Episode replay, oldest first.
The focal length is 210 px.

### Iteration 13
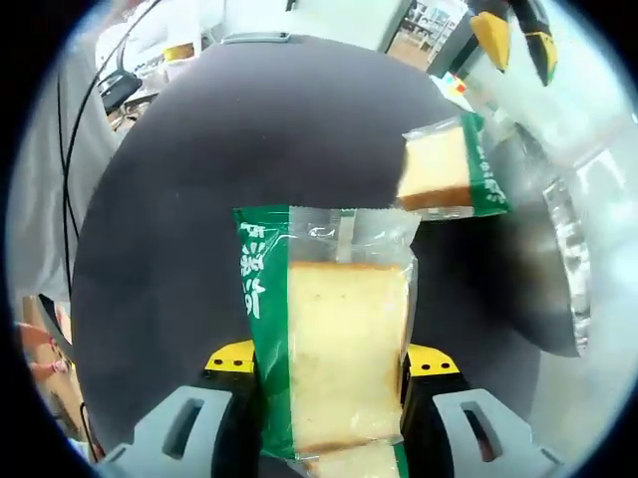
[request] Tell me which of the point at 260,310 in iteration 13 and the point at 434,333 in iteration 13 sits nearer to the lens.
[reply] the point at 260,310 in iteration 13
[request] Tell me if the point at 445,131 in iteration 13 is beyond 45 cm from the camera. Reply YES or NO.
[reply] NO

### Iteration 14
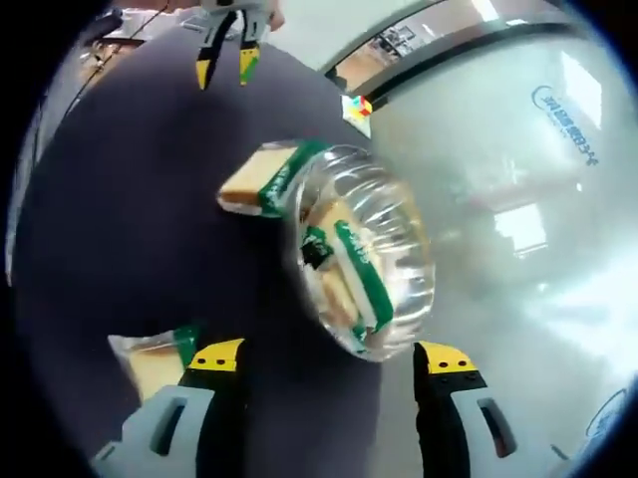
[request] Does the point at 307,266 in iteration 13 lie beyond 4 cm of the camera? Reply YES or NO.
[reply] YES
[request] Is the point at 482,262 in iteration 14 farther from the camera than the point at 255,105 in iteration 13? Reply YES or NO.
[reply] YES

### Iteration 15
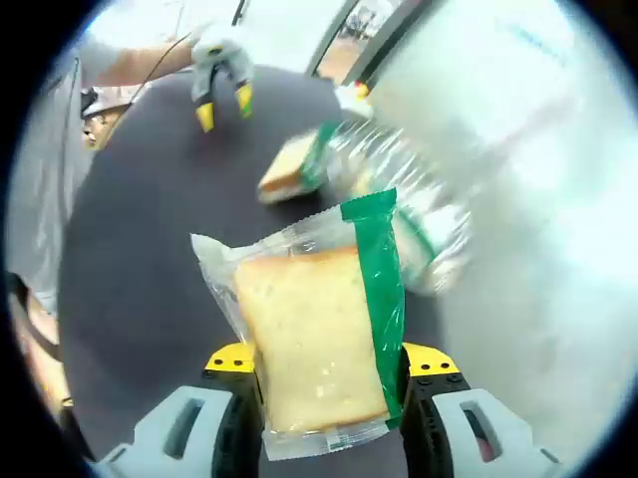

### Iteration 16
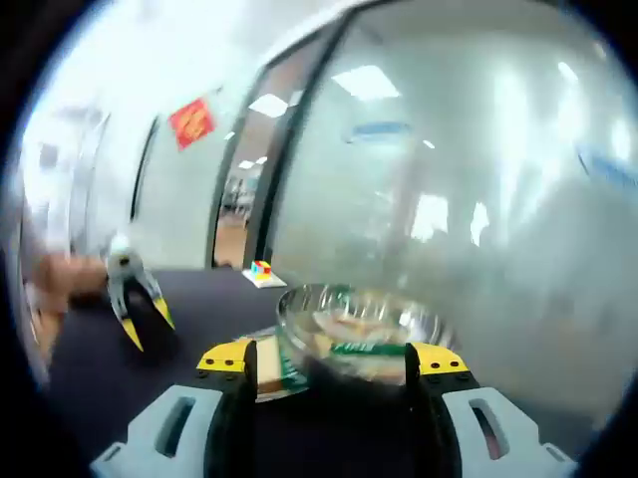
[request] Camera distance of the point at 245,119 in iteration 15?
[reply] 34.1 cm
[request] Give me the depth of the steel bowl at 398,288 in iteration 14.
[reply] 30.1 cm
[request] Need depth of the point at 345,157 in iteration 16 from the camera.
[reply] 59.3 cm
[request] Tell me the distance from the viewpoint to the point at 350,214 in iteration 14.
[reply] 31.1 cm
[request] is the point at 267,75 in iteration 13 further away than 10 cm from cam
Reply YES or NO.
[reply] YES
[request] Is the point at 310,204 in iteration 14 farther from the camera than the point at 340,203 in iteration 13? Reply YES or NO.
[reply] YES
